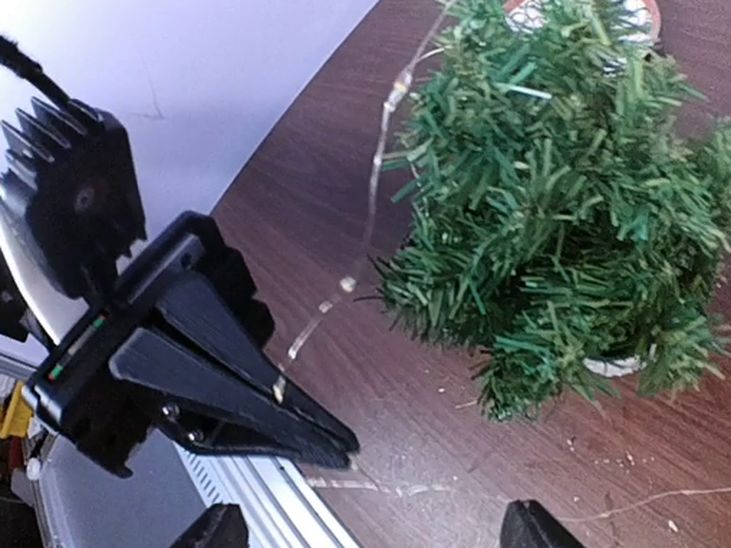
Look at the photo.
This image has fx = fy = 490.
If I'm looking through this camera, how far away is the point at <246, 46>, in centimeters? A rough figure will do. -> Approximately 72 cm.
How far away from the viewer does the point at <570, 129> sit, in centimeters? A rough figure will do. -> About 17 cm.
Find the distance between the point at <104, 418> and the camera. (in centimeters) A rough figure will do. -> That's 15 cm.
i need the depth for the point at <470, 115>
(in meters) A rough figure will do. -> I'd estimate 0.15 m.
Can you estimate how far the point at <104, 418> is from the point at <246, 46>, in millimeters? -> It's about 716 mm.
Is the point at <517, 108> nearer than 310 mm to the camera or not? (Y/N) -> Y
